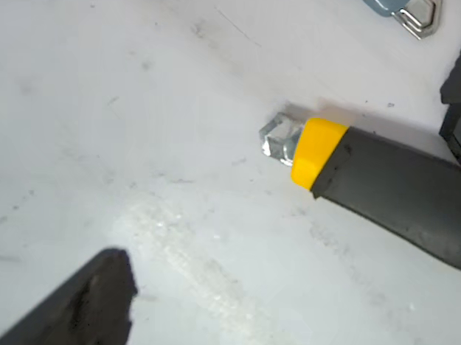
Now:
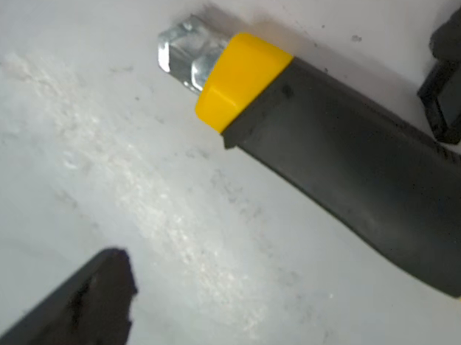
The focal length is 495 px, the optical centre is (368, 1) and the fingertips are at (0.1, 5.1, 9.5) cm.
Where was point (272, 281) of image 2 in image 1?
[366, 304]
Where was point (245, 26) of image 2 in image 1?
[314, 113]
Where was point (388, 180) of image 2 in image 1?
[430, 199]
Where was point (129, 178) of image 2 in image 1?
[254, 240]
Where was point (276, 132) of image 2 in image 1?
[346, 179]
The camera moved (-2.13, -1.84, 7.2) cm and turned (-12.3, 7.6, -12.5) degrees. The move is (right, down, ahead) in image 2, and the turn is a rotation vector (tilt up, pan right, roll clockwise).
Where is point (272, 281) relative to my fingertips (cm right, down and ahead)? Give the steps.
In image 1: (366, 304)
Lens distortion: small
With the camera's turn undone = (366, 304) rotated by (12.3, -7.6, 12.5) degrees = (254, 164)
Disparity in y = 164 - 281 = -117 px
Pixels from centre = 164 - 1 = 163 px
Depth = (focal length · move down - pixels from centre · move ahead) / disparity = (495 · (-1.84) - 163 · 7.2) / (-117) = (-910.8 - 1173.6) / (-117) = -2084.4 / (-117) = 17.8 cm
Right of the camera ≈ -3.5 cm
Down from the camera ≈ 9.4 cm
Offset = (right, down, depth) - fingertips = (-3.5, 9.4, 17.8) - (0.1, 5.1, 9.5) = (-3.6, 4.3, 8.3) cm
If I closed now, would that point be between the fingertips? no
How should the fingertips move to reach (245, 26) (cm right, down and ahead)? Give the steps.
In image 1: (314, 113)
Lens distortion: small, but non-square pixels can throw off triangulation
Estimated depth ≈ 16.2 cm
Right of the camera = (x - centre x) · depth / focal length = (245 - 368) · 16.2 / 495 = -4.0 cm
Down from the camera = (y - centre y) · depth / focal length = (26 - 1) · 16.2 / 495 = 0.8 cm
Offset = (right, down, depth) - fingertips = (-4.0, 0.8, 16.2) - (0.1, 5.1, 9.5) = (-4.1, -4.3, 6.7) cm
If I closed now, would that point be between the fingertips? no
